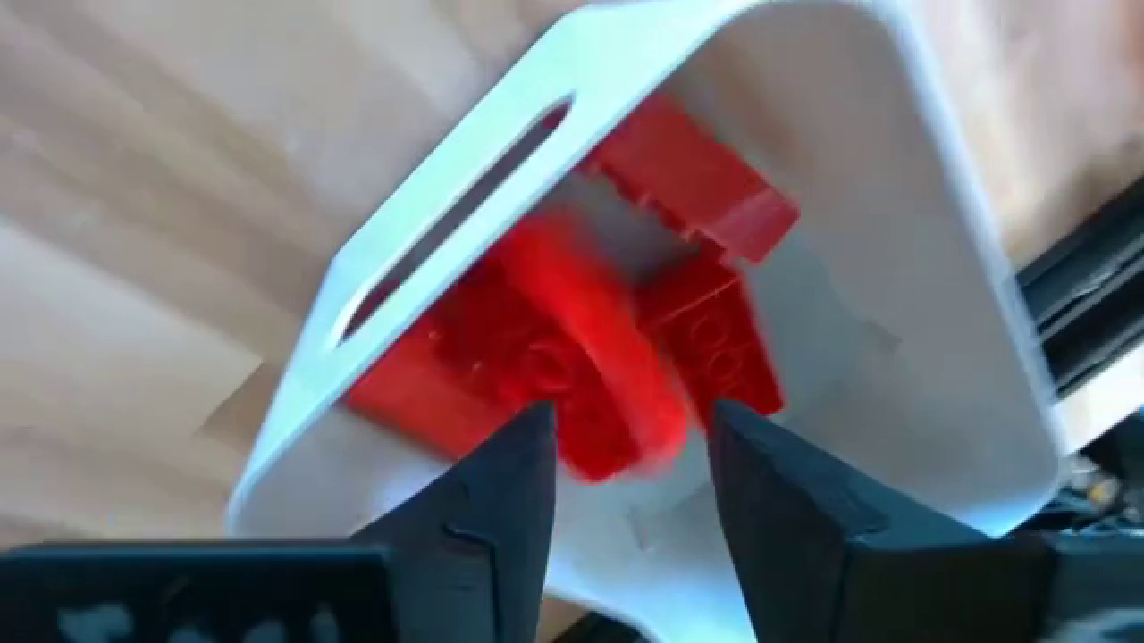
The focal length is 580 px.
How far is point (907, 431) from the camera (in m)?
0.211
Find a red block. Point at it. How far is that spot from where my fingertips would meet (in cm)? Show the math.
Where the fingertips would meet: at (638, 422), depth ≈ 10.9 cm
Red block: at (698, 318), depth ≈ 17.3 cm
Ahead = object depth − fingertip depth = 17.3 − 10.9 = 6.4 cm
Right of the fingertips ≈ 2.4 cm
Down from the fingertips ≈ -2.0 cm
Total distance = √(ahead² + right² + down²) = √(6.4² + 2.4² + (-2.0)²) = 7.1 cm
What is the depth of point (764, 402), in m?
0.198
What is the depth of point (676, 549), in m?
0.258
